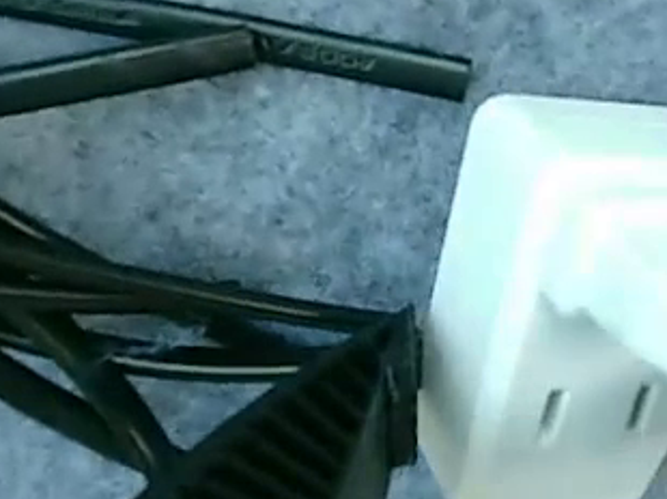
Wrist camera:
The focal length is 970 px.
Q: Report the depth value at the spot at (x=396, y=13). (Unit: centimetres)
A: 10.9 cm.
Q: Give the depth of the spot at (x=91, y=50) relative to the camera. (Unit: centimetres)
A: 11.6 cm.
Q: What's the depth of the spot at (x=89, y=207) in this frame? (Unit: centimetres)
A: 12.5 cm.
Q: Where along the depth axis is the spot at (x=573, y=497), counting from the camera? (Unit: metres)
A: 0.118 m.
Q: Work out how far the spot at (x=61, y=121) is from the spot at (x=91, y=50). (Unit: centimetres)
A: 1.0 cm.
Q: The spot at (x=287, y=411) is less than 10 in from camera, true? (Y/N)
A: Y.
